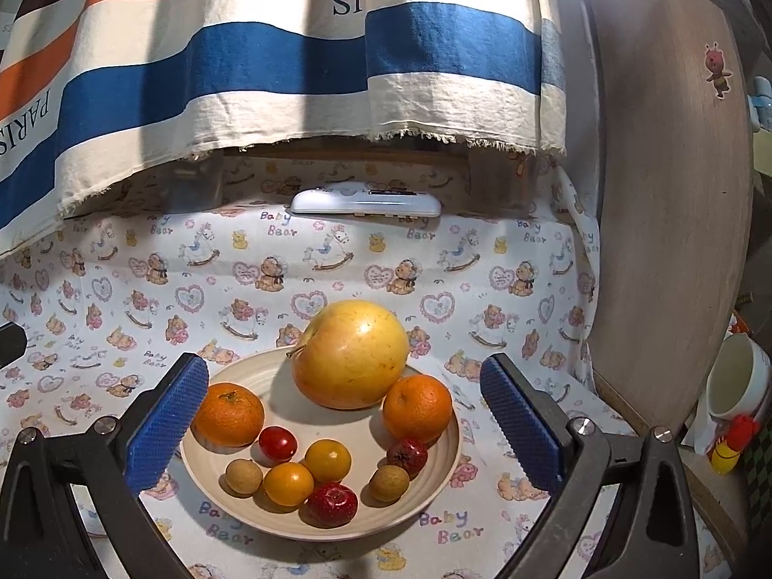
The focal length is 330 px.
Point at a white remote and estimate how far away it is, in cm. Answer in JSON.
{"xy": [365, 205], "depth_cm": 29.2}
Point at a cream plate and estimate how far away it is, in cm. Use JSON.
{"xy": [439, 474], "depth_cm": 16.5}
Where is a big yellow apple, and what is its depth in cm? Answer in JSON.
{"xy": [351, 362], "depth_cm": 21.5}
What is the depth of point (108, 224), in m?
0.303
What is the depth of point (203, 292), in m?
0.324
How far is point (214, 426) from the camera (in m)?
0.182
